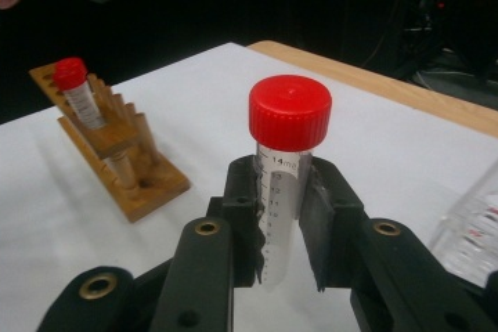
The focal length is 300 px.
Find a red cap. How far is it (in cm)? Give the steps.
Pixel: (289, 103)
Edges: (249, 113), (329, 113)
Apparent size = 329 - 249 = 80 px
True size: about 1.7 cm
Depth = focal length * true size / apparent size = 300 * 1.7 / 80 = 6.4 cm
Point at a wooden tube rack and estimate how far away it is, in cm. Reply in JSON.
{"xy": [143, 181], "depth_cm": 30.1}
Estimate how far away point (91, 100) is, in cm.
24.9
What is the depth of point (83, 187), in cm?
32.6
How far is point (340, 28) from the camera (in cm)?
143.4
